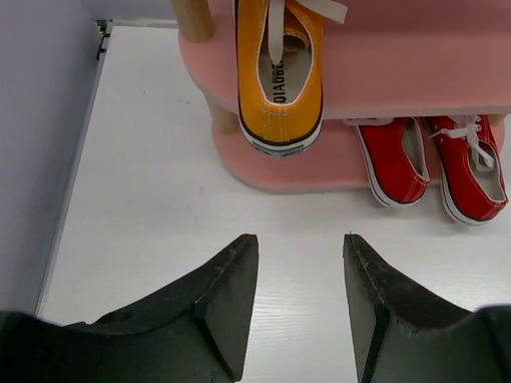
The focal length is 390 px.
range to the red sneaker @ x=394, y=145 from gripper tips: 34 centimetres
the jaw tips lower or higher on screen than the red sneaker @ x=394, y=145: lower
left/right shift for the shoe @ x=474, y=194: right by 18 centimetres
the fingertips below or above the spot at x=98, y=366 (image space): above
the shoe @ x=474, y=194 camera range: 43 centimetres
